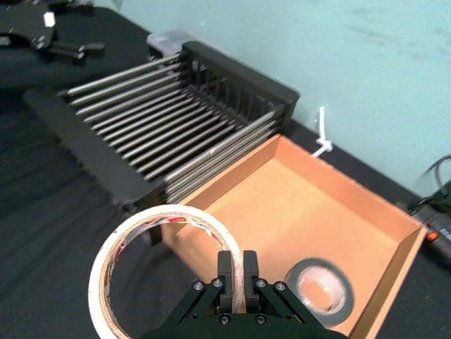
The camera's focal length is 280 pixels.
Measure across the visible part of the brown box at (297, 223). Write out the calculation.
Actual span ≈ 20.5 cm
Edges: (221, 172), (397, 290)
Span in the image = √((397 − 221)² + (290 − 172)²) = 212 px
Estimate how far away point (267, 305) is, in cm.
14.6
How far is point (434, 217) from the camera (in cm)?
30.7
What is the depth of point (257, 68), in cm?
49.1
